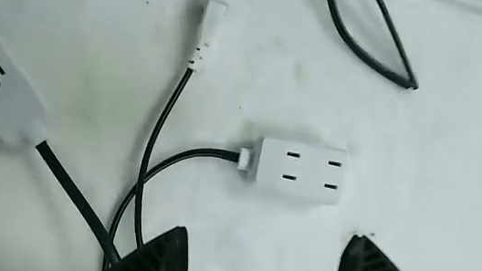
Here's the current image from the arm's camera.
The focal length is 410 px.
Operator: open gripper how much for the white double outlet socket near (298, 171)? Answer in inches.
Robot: about 1.1 in
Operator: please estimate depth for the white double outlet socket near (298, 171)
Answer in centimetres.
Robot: about 20.7 cm
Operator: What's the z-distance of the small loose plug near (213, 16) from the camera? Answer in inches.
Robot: about 8.0 in
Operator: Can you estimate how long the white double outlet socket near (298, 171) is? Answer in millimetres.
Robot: about 53 mm
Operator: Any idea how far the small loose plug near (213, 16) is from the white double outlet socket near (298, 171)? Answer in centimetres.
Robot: about 8.7 cm
